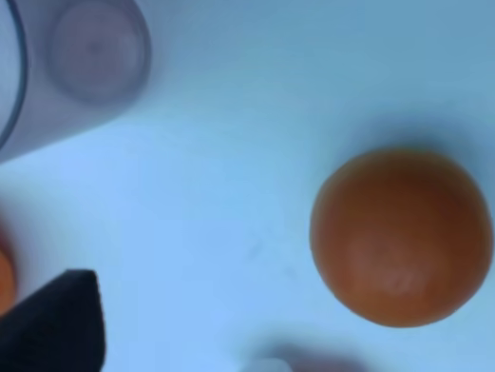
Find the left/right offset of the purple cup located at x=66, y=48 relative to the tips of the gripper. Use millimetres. 69 mm left
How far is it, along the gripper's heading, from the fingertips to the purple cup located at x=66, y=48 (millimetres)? Roughly 57 mm
